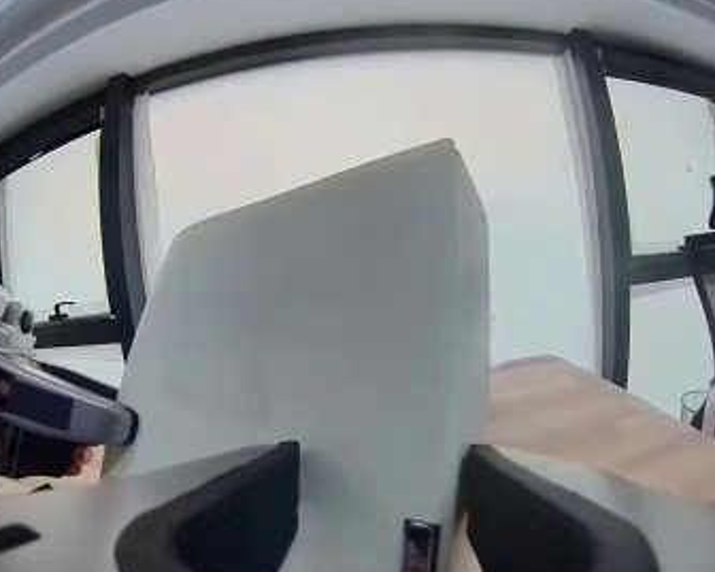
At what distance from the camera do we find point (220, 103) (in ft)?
3.322

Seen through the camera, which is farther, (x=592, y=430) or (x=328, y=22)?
(x=328, y=22)

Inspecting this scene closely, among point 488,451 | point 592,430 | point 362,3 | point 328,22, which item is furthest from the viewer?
point 328,22

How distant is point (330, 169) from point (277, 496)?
1.038m

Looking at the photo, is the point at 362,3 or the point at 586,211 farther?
the point at 586,211

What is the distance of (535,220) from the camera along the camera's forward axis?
3.294ft

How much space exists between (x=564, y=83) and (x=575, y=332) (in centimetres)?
95.3

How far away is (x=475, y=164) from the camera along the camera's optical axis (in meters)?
0.999

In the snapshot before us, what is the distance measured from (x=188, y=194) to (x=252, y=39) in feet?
1.878

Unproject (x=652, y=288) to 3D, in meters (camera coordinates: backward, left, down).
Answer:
(-0.973, -1.154, 0.006)

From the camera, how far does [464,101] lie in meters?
0.985

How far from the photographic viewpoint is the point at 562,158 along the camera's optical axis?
98.5cm

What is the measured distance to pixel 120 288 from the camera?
0.978m

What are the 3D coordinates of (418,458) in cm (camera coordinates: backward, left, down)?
(-8.6, -1.7, 5.1)

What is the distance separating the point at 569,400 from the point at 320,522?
550mm

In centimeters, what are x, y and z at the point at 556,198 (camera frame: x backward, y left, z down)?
(-99.7, -70.1, -31.4)

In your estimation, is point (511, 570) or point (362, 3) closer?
point (511, 570)

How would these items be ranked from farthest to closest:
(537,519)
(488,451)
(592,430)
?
(592,430)
(488,451)
(537,519)

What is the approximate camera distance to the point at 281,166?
1.022 metres

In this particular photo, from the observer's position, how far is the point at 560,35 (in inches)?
34.89

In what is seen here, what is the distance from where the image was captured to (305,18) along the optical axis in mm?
842

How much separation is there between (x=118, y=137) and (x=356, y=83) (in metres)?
0.856

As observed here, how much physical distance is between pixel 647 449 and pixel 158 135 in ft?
5.019
